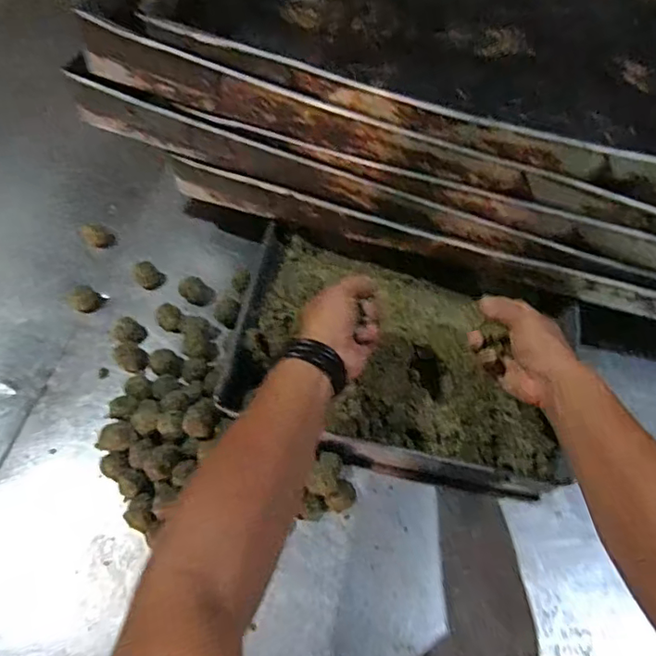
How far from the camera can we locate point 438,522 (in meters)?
0.558

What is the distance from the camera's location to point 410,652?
0.498 meters

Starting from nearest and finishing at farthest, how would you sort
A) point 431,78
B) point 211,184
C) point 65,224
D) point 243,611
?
point 243,611 < point 431,78 < point 211,184 < point 65,224

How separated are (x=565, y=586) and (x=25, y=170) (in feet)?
2.775

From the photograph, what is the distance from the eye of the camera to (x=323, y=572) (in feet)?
1.744

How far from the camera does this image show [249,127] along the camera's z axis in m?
0.557

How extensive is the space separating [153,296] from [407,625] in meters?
0.460

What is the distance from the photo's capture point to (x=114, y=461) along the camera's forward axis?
56.1 cm

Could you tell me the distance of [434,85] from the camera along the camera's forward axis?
57.6 cm

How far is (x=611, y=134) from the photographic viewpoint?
1.750ft

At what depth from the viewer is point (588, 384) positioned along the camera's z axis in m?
0.459

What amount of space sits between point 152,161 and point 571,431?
0.678 metres

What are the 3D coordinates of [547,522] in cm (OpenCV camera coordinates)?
(22.4, 19.8, 56.2)

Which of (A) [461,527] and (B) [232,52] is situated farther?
(A) [461,527]

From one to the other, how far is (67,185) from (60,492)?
442 millimetres

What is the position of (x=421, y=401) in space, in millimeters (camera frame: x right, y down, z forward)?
(98, 77, 577)

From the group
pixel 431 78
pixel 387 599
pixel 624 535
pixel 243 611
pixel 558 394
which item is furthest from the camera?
pixel 431 78

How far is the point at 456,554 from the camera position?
0.545m

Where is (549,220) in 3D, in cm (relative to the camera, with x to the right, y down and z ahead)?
(21.7, -10.4, 53.6)

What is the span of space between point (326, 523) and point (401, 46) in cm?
51.0

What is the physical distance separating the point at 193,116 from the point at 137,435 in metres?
0.330

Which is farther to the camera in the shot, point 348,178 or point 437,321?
point 437,321

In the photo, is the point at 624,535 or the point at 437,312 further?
the point at 437,312
